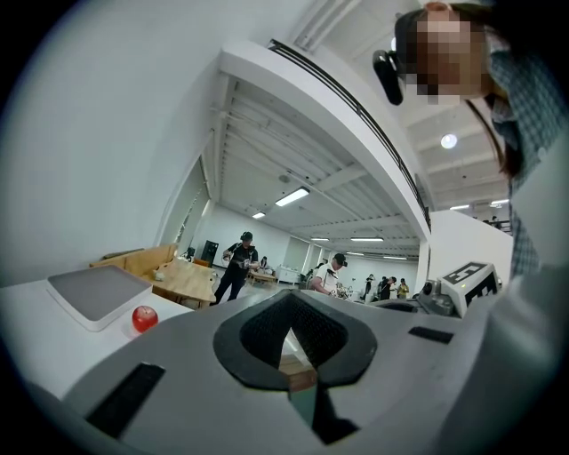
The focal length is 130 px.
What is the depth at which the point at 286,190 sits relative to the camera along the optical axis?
310.9cm

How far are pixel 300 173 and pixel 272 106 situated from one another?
49.87 inches

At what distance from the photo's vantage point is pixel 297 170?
7.501 ft

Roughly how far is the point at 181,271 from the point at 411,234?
18.511 feet

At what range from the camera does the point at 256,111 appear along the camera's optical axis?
1.341m

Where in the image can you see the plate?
(99, 292)

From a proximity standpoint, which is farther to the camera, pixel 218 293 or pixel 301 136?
pixel 218 293

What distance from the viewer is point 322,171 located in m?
2.114

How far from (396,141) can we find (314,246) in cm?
447.1

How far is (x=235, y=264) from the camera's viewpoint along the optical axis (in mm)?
2145

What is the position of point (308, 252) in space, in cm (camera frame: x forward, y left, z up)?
(540.8, -84.3, -110.4)

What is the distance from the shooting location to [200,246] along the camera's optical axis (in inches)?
174.34

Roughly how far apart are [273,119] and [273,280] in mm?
5066

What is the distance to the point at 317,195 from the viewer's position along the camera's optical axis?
2940 mm

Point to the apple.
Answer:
(145, 317)

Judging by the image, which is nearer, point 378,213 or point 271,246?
point 378,213

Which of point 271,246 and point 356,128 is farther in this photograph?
point 271,246

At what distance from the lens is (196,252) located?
4.484 metres

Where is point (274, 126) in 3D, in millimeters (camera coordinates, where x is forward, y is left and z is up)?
(1518, 174, 1307)
